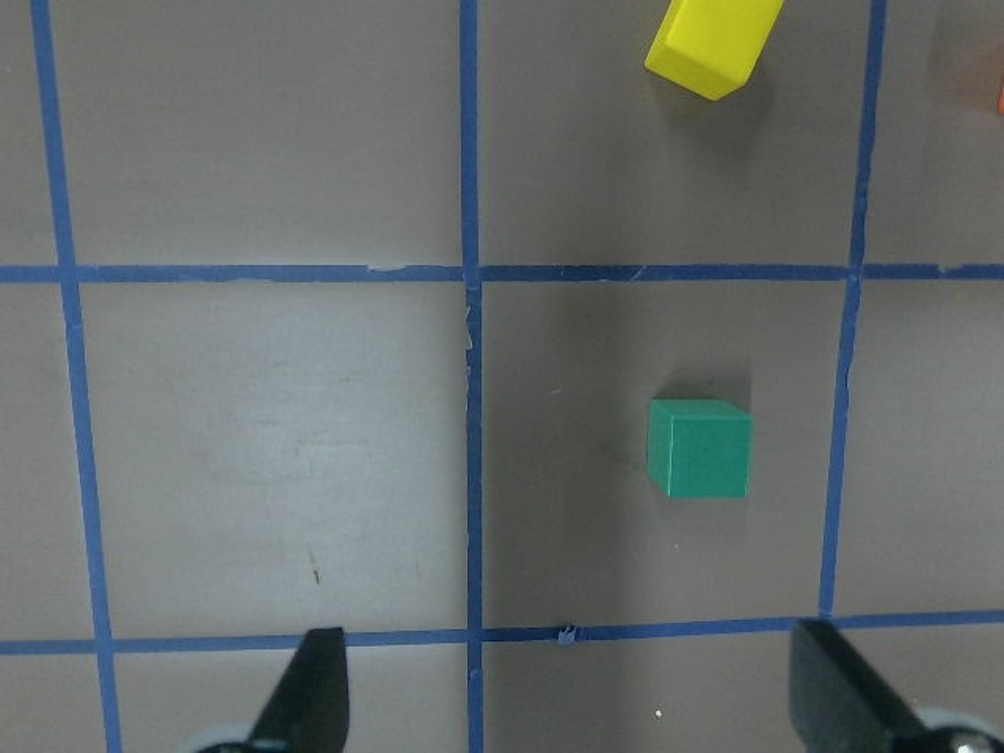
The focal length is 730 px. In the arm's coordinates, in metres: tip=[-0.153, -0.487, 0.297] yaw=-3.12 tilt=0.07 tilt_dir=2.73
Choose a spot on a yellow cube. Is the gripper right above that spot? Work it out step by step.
Yellow cube: at (709, 43)
Going straight down, the gripper lands at: (497, 403)
Gap right in the picture ≈ 0.113 m
Gap up in the picture ≈ 0.198 m
Picture right, in the arm's axes = (cos(yaw), sin(yaw)) = (cos(-3.12), sin(-3.12)) = (-1.000, -0.022)
Picture up, in the arm's axes = (-sin(yaw), cos(yaw)) = (0.022, -1.000)
Move = gap right * picture right + gap up * picture up = 0.113 * (-1.000, -0.022) + 0.198 * (0.022, -1.000) = (-0.109, -0.200) m
New position = tip + move = (-0.153, -0.487) + (-0.109, -0.200) = (-0.262, -0.687) m
Length of the move = sqrt((-0.109)^2 + (-0.200)^2) = 0.228 m
Lined up (within 0.02 m)? 0.228 >= 0.02, so no
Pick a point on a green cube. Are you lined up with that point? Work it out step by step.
Green cube: at (698, 438)
Going straight down, the gripper lands at: (497, 403)
Gap right in the picture ≈ 0.113 m
Gap up in the picture ≈ -0.015 m
Picture right, in the arm's axes = (cos(yaw), sin(yaw)) = (cos(-3.12), sin(-3.12)) = (-1.000, -0.022)
Picture up, in the arm's axes = (-sin(yaw), cos(yaw)) = (0.022, -1.000)
Move = gap right * picture right + gap up * picture up = 0.113 * (-1.000, -0.022) + (-0.015) * (0.022, -1.000) = (-0.113, 0.013) m
New position = tip + move = (-0.153, -0.487) + (-0.113, 0.013) = (-0.266, -0.474) m
Length of the move = sqrt((-0.113)^2 + 0.013^2) = 0.114 m
Lined up (within 0.02 m)? 0.114 >= 0.02, so no
